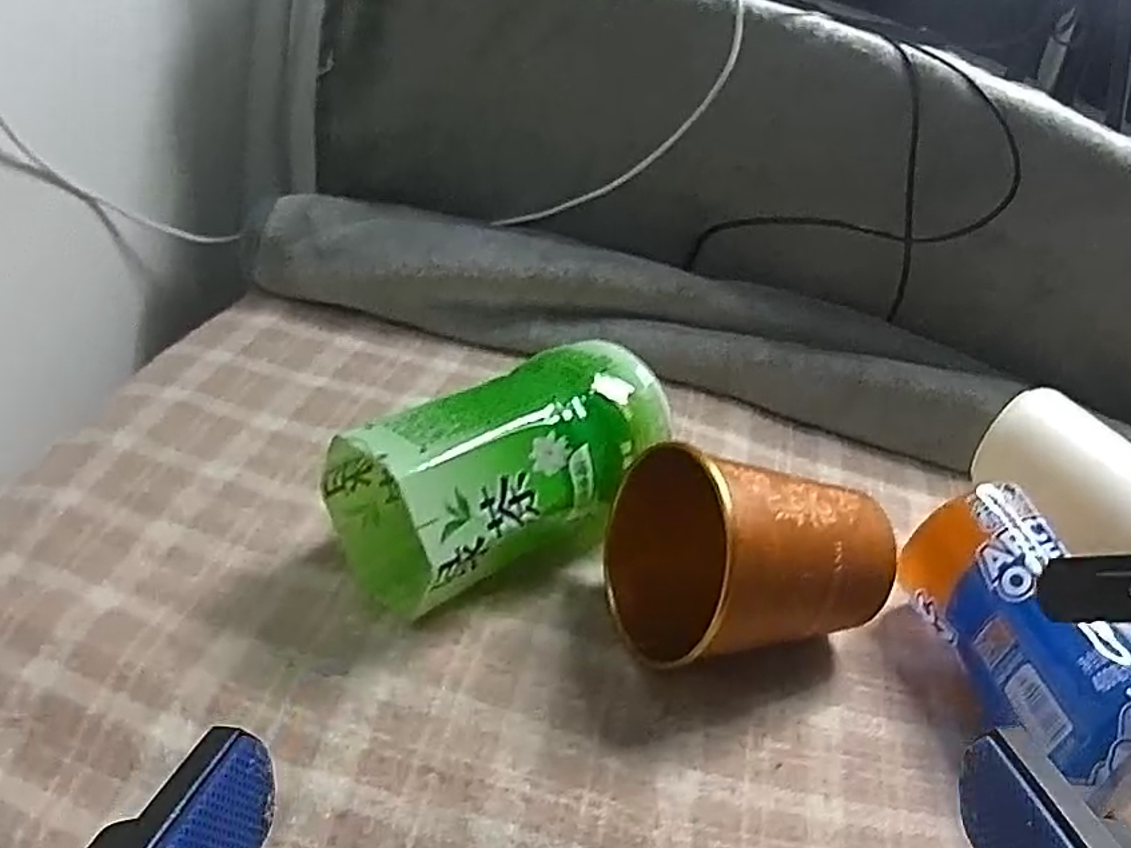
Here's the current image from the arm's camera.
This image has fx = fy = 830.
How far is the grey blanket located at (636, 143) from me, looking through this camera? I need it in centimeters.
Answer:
39 centimeters
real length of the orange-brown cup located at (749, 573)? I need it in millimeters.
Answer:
98 millimeters
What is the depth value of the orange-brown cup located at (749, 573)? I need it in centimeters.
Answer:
23 centimeters
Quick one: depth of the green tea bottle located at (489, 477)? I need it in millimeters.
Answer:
241 millimeters
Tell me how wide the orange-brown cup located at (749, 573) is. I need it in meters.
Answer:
0.06 meters
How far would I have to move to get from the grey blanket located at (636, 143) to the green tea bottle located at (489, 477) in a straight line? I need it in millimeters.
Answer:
231 millimeters
